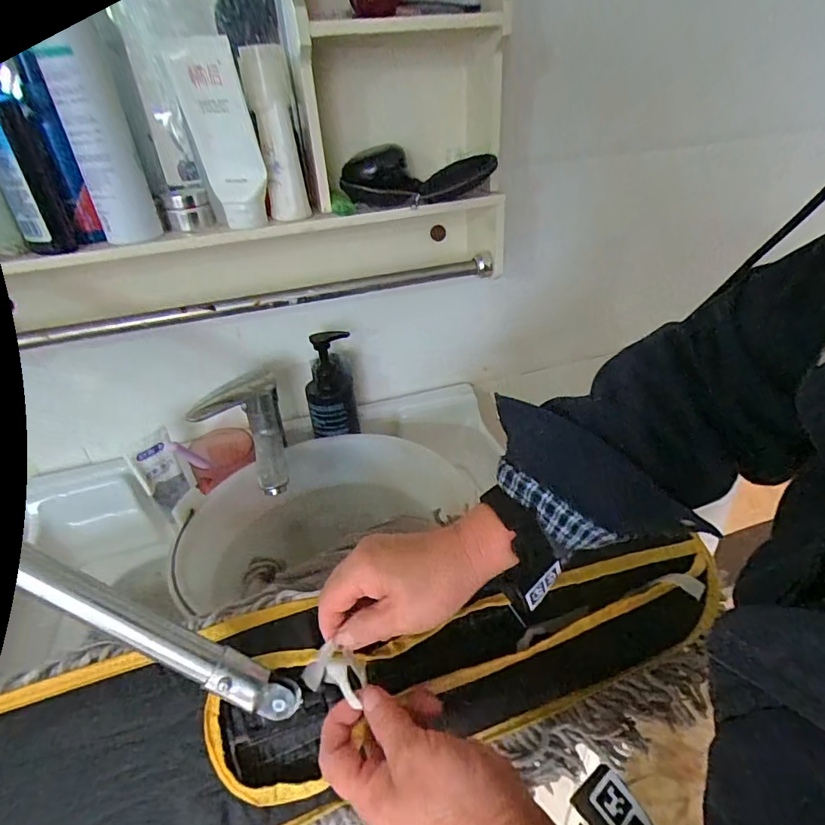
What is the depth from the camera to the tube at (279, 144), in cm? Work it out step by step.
Edges: (260, 44), (290, 222)
Physical size across the line of sight ≈ 16.4 cm
Size in pixels = √((290 − 260)² + (222 − 44)²) = 181 px
Focal length ≈ 500 px
Depth = focal length × physical size ÷ size in pixels = 500 × 16.4 ÷ 181 = 45.3 cm
